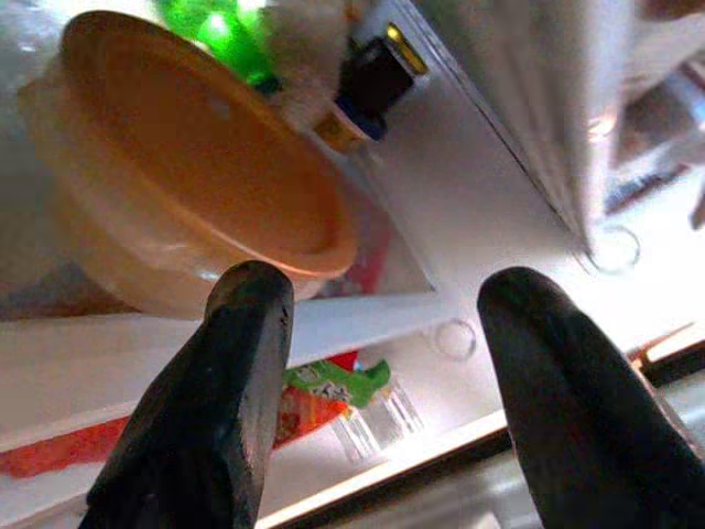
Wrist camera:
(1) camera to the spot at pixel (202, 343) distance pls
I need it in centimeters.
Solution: Close to 6.8 centimeters.
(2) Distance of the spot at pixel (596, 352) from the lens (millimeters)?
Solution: About 68 millimeters.
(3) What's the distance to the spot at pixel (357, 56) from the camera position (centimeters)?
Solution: Close to 49.7 centimeters.
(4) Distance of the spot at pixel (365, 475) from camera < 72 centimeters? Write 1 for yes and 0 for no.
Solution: 1
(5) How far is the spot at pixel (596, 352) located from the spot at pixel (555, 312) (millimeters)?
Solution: Roughly 12 millimeters in a straight line.
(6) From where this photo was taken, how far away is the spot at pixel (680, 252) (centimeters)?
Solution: I'd say 41.5 centimeters.
